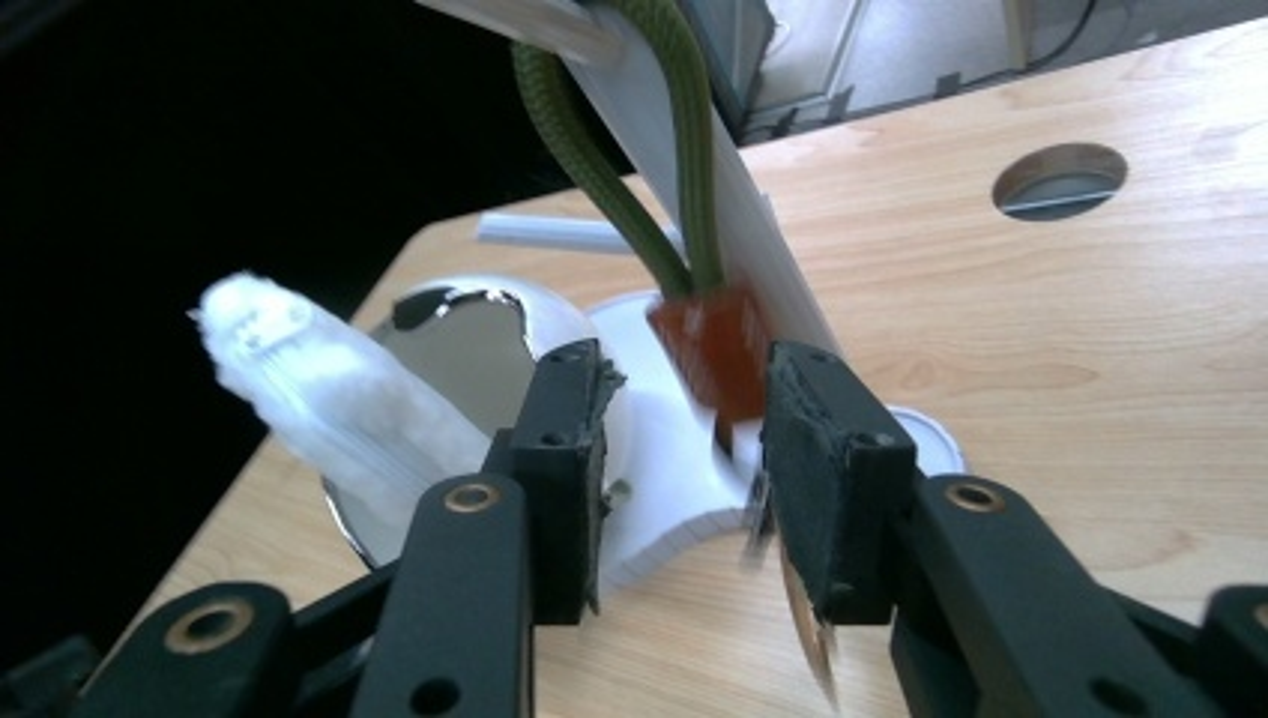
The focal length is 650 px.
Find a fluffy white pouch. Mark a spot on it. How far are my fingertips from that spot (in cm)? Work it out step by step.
Where the fingertips would meet: at (683, 396), depth ≈ 11.2 cm
Fluffy white pouch: at (357, 417), depth ≈ 18.4 cm
Forward = object depth − fingertip depth = 18.4 − 11.2 = 7.2 cm
Right of the fingertips ≈ -8.7 cm
Down from the fingertips ≈ 1.0 cm
Straight-line distance = √(forward² + right² + down²) = √(7.2² + (-8.7)² + 1.0²) = 11.3 cm
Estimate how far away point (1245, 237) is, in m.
0.23
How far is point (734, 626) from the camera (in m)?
0.23
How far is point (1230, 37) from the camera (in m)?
0.28
